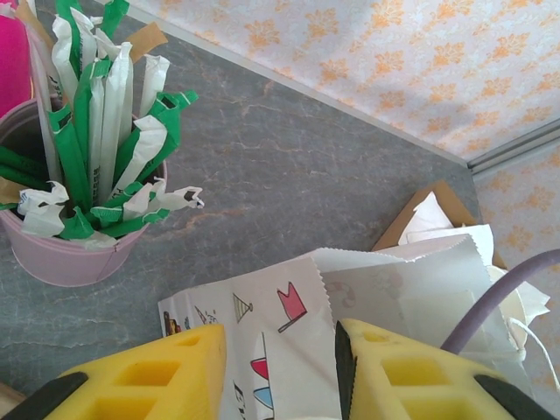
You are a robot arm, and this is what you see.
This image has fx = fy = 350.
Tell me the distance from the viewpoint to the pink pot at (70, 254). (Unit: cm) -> roughly 21.3 centimetres
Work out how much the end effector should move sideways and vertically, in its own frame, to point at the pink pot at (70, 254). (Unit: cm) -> left: 13.1 centimetres, down: 4.5 centimetres
